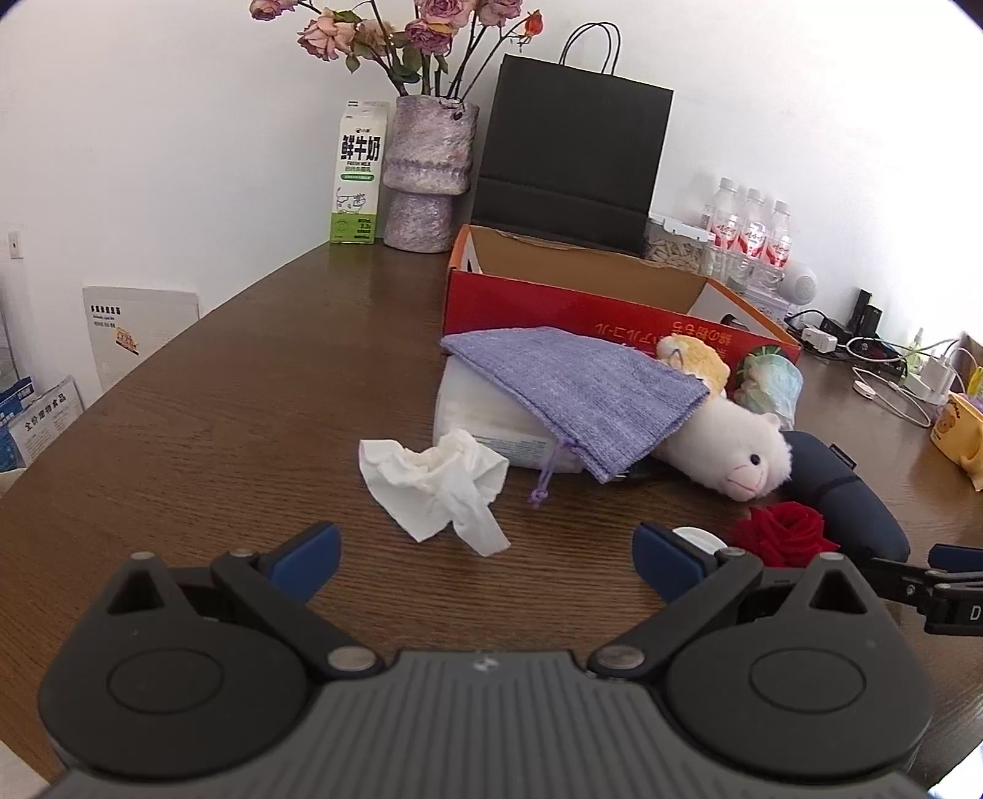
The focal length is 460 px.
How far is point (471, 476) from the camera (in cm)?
21.0
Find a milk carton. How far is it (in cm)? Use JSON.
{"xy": [360, 176], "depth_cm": 61.5}
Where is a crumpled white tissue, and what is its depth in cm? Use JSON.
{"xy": [437, 486], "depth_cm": 20.1}
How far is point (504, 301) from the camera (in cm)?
34.2
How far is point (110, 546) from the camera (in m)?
0.154
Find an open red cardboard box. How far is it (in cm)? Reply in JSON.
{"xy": [590, 308], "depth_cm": 34.2}
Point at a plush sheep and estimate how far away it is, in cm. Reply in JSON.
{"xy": [732, 452], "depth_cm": 23.6}
